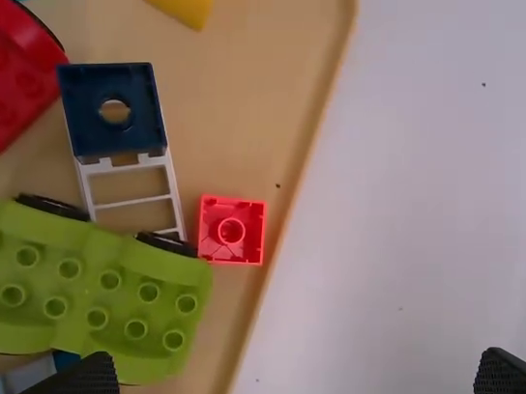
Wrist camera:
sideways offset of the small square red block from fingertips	left 3.3 centimetres
